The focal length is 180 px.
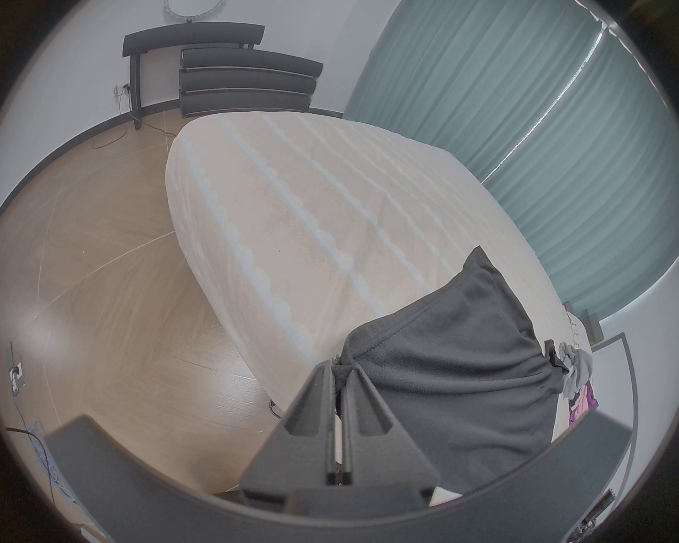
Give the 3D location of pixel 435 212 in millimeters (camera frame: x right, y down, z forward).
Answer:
(189, -114, 323)

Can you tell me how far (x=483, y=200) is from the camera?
0.66 m

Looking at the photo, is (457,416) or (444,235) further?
(444,235)

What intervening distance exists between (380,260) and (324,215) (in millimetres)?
79

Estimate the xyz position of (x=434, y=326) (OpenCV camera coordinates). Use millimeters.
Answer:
(98, 57, 172)

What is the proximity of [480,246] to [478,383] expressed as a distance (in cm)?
28.4

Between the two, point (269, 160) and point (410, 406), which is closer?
point (410, 406)

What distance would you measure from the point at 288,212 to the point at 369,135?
412 mm

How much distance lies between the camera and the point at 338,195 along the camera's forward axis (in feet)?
0.74

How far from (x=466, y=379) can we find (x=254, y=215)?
0.939 ft

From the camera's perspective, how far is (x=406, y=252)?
224 mm

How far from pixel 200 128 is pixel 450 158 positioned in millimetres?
1167

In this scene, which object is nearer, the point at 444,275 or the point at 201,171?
the point at 201,171

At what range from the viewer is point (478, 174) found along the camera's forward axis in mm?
1164

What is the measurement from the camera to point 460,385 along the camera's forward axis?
0.488ft

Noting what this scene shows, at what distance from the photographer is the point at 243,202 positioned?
0.17 meters

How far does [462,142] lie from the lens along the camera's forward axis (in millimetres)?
1136

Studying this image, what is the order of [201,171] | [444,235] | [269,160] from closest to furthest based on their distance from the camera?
[201,171]
[269,160]
[444,235]

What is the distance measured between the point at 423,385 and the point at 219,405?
0.53 metres

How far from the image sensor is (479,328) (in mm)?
200

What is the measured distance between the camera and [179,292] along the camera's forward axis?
45.9cm

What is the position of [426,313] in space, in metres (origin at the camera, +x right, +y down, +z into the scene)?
(0.090, 0.043, 0.175)

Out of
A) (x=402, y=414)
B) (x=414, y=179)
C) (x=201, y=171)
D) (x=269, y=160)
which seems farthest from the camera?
(x=414, y=179)
